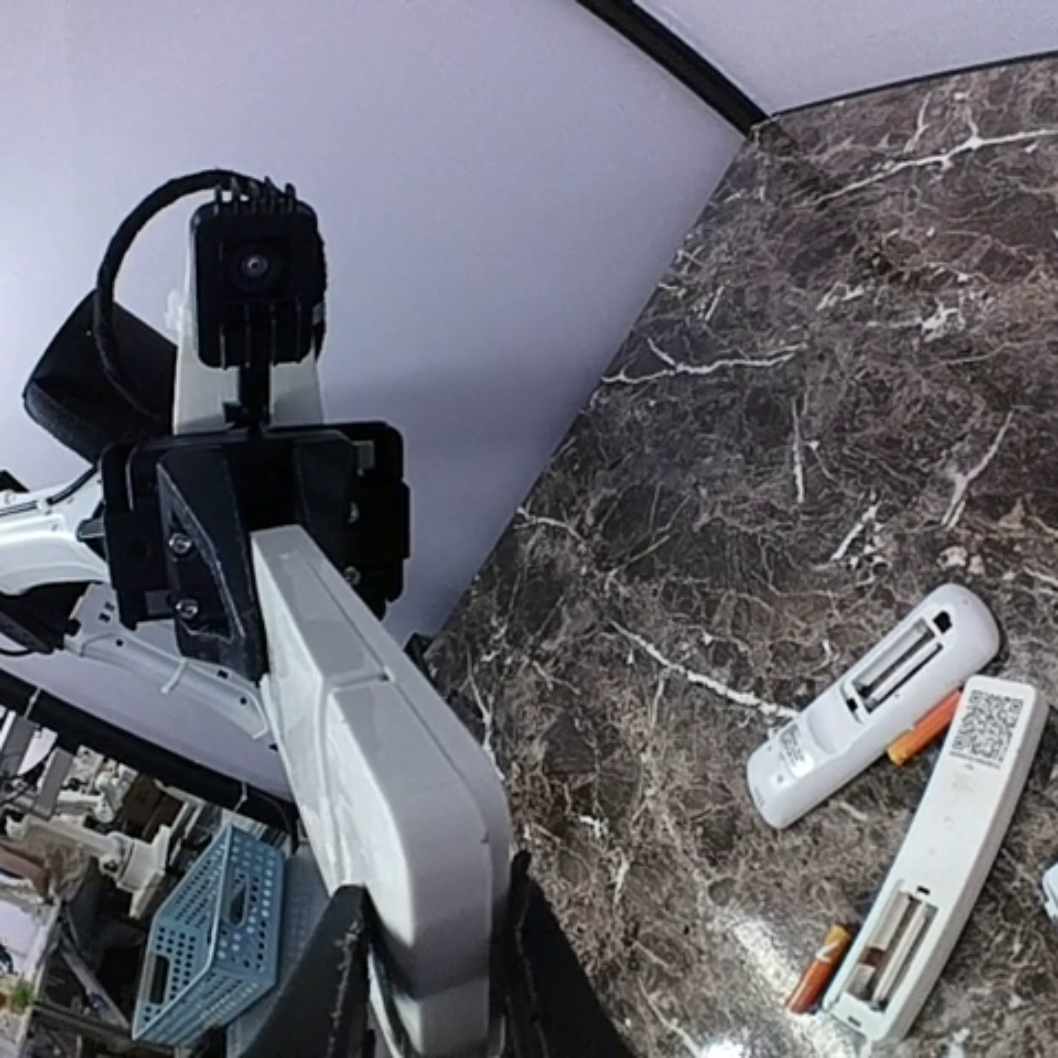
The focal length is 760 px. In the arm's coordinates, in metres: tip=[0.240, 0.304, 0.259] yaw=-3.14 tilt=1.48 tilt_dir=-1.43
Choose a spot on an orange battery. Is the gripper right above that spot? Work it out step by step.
Orange battery: at (829, 957)
Spot straight below the gripper: (1010, 1012)
Error right in the image ≈ -0.064 m
Error up in the image ≈ 0.058 m
Image right, in the arm's axes = (cos(yaw), sin(yaw)) = (cos(-3.14), sin(-3.14)) = (-1.000, -0.002)
Image up, in the arm's axes = (-sin(yaw), cos(yaw)) = (0.002, -1.000)
Move = error right × image right + error up × image up = -0.064 × (-1.000, -0.002) + 0.058 × (0.002, -1.000) = (0.064, -0.058) m
Goal = tip + move = (0.240, 0.304) + (0.064, -0.058) = (0.304, 0.246) m
Distance to move = √(0.064² + (-0.058)²) = 0.086 m
Lined up (within 0.02 m)? 0.086 ≥ 0.02, so no
